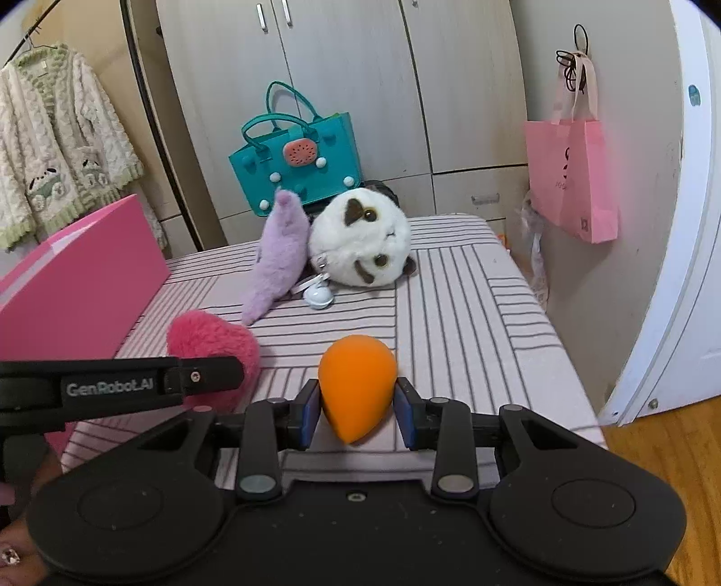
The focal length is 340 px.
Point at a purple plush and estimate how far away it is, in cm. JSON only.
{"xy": [284, 240], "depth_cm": 23.3}
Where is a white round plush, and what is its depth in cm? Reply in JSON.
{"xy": [364, 251], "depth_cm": 22.4}
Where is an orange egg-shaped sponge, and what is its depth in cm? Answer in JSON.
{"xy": [356, 371], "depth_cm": 13.5}
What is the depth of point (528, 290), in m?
0.227
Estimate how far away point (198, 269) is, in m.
0.359
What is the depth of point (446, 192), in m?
1.002
